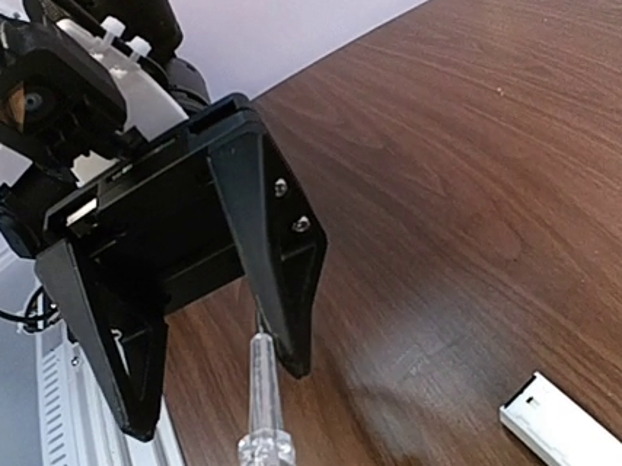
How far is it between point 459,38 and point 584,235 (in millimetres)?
352

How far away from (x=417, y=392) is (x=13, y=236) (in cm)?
37.3

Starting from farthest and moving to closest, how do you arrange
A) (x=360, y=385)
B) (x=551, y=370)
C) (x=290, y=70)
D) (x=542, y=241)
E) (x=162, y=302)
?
1. (x=290, y=70)
2. (x=542, y=241)
3. (x=360, y=385)
4. (x=551, y=370)
5. (x=162, y=302)

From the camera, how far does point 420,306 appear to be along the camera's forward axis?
1.067 feet

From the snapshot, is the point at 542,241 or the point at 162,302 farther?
the point at 542,241

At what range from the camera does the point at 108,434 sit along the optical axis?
0.34 meters

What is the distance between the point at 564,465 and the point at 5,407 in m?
0.48

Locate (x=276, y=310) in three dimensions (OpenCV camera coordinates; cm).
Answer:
(-1.0, 2.2, 14.0)

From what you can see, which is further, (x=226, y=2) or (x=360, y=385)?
(x=226, y=2)

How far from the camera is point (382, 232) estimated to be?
38.7 cm

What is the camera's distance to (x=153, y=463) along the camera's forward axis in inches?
12.20

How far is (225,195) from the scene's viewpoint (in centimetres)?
15.8

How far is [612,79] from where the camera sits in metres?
0.41

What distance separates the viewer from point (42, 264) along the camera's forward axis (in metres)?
0.17

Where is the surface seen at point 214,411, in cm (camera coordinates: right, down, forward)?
(-6.6, 12.4, 32.5)

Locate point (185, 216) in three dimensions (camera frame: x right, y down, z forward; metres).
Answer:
(-0.048, -0.007, 0.186)

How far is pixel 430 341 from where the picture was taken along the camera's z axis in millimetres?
304

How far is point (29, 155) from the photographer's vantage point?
0.14 meters

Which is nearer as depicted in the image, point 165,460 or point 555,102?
point 165,460

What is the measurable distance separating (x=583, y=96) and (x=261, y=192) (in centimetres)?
39.3

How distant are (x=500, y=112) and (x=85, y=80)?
1.309 ft

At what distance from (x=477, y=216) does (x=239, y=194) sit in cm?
25.3

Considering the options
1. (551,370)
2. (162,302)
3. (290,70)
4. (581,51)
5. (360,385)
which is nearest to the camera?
(162,302)
